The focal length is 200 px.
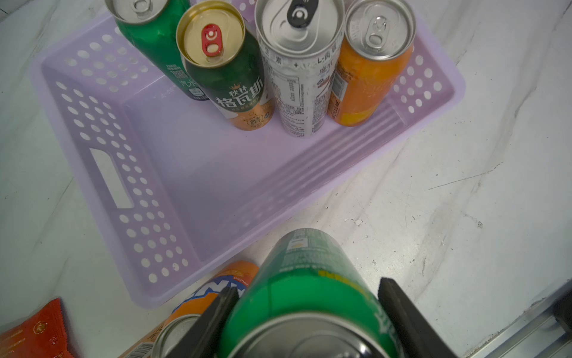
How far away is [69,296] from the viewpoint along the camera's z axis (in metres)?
0.249

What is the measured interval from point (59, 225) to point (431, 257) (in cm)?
46.5

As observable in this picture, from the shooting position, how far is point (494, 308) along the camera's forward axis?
0.759ft

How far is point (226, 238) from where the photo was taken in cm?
24.6

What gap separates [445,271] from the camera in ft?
0.775

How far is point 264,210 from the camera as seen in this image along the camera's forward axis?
248 mm

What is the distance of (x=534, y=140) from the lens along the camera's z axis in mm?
245

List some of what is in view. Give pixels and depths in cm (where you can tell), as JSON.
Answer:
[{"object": "adjacent orange Fanta can", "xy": [213, 292]}, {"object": "green can", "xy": [313, 264], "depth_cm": 7.4}]

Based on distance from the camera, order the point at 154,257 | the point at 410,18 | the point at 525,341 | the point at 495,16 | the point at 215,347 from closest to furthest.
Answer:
the point at 215,347 → the point at 410,18 → the point at 154,257 → the point at 525,341 → the point at 495,16

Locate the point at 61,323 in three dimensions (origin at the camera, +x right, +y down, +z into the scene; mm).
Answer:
(-279, 161, 239)

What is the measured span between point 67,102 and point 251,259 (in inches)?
9.47

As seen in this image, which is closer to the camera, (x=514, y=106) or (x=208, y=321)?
(x=208, y=321)

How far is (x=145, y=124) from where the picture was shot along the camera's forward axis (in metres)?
0.262

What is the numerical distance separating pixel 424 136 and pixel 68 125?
37.4cm

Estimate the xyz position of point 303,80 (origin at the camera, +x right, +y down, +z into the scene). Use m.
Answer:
(0.006, -0.062, 0.135)

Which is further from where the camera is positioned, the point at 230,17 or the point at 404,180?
the point at 404,180

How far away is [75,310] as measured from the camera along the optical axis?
0.810ft

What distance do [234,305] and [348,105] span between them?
0.603 feet
